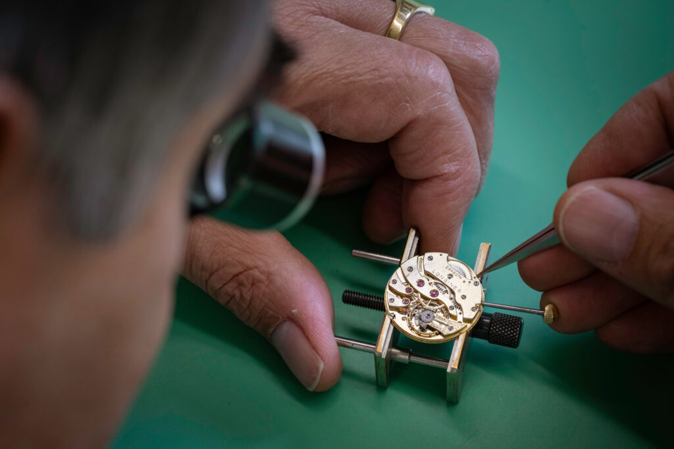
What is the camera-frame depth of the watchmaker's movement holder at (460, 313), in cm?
50.3
